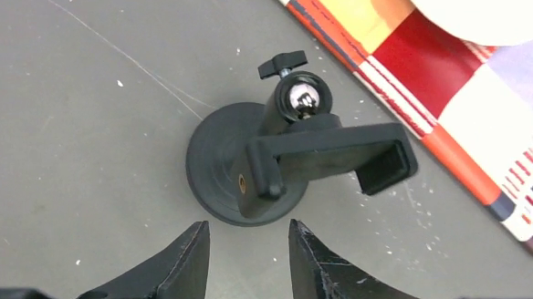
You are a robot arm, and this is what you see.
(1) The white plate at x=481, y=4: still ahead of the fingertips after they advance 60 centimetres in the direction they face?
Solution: No.
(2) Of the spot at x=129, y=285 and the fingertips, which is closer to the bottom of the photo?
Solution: The spot at x=129, y=285.
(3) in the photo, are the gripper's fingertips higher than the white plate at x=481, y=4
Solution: No.
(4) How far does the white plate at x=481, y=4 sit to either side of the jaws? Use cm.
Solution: Right: 23.4 centimetres.
